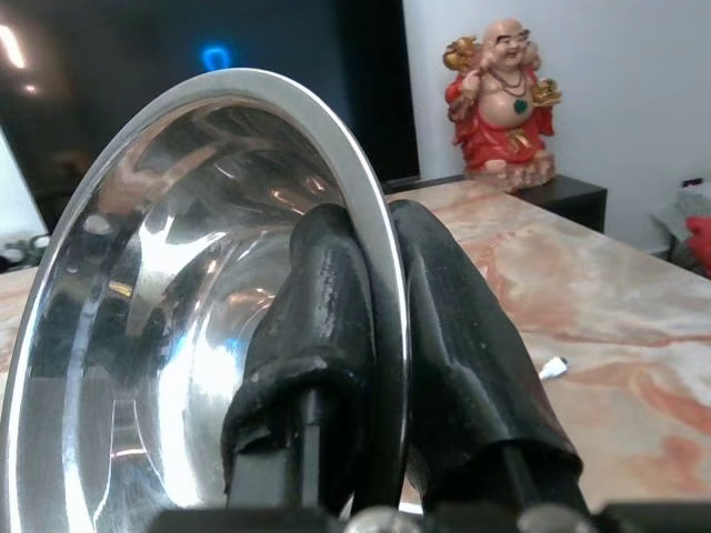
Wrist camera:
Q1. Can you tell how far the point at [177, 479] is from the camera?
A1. 151 mm

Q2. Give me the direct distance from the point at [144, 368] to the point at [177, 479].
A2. 41 mm

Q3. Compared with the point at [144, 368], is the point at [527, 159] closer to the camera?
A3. no

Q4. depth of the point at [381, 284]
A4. 68 mm

